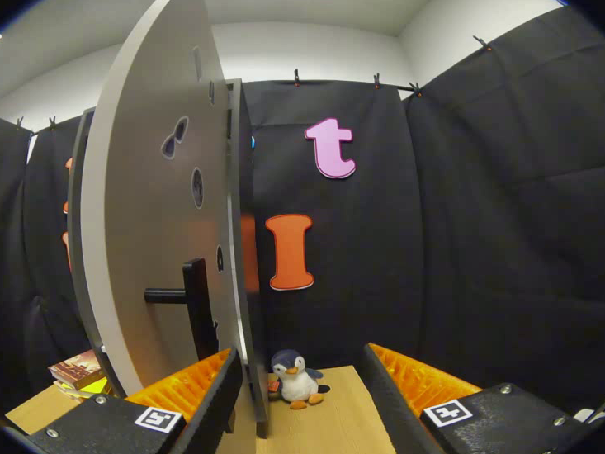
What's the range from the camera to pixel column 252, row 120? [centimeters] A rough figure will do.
~87 centimeters.

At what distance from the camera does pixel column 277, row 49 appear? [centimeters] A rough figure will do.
~118 centimeters.

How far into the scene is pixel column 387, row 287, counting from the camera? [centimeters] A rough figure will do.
~84 centimeters.

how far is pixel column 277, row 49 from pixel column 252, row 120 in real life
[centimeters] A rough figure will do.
~76 centimeters.

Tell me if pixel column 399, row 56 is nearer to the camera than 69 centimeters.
No.

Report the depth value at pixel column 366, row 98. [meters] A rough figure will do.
~0.90 meters.

